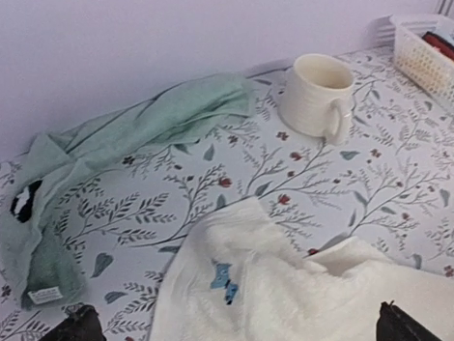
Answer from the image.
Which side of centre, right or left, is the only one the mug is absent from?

Left.

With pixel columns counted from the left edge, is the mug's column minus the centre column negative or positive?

Positive.

